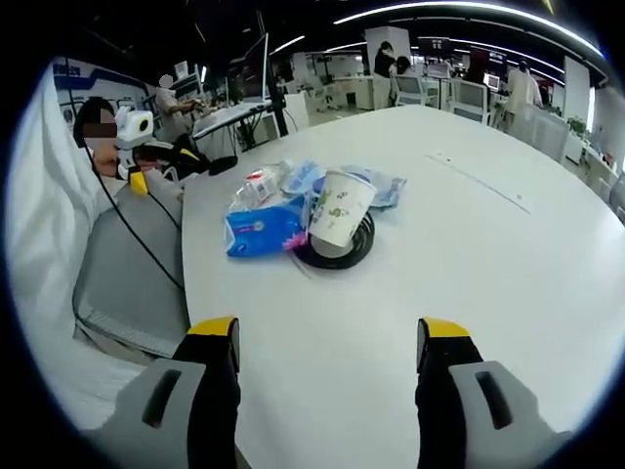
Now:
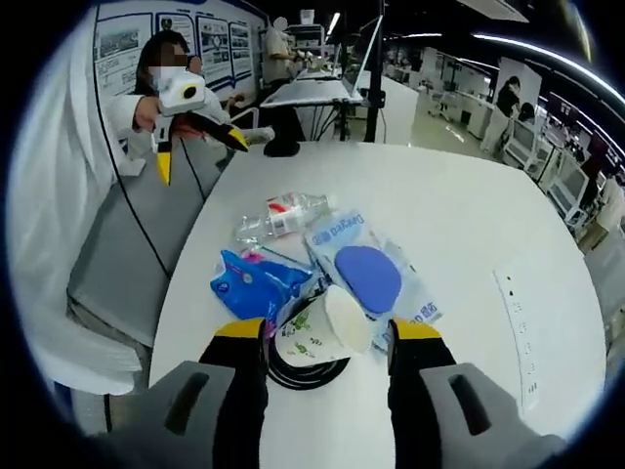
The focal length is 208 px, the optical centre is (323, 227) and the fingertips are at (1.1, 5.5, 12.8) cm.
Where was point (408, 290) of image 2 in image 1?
[375, 178]
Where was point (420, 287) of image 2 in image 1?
[381, 175]
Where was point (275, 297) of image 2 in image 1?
[290, 216]
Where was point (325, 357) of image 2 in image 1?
[355, 205]
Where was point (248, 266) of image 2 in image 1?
[256, 214]
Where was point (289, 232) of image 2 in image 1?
[269, 194]
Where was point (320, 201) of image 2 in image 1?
[281, 165]
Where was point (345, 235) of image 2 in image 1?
[310, 177]
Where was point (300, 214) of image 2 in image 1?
[272, 175]
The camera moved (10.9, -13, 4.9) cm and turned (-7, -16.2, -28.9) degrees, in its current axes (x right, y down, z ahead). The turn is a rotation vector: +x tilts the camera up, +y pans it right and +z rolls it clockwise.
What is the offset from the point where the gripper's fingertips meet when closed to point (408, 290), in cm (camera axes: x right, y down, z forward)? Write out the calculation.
In image 1: (375, 178)
Lens distortion: too large to triangulate
Depth ≈ 25.2 cm
Right of the camera ≈ 11.3 cm
Down from the camera ≈ 8.4 cm
Offset = (right, down, depth) − fingertips = (11.3, 8.4, 25.2) − (1.1, 5.5, 12.8) = (10.2, 2.9, 12.4) cm
If I closed now, would that point be between the fingertips? no
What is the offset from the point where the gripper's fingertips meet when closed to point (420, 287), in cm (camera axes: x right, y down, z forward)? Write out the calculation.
In image 1: (381, 175)
Lens distortion: too large to triangulate
Depth ≈ 25.3 cm
Right of the camera ≈ 13.2 cm
Down from the camera ≈ 8.2 cm
Offset = (right, down, depth) − fingertips = (13.2, 8.2, 25.3) − (1.1, 5.5, 12.8) = (12.1, 2.7, 12.5) cm
If I closed now, would that point be between the fingertips? no
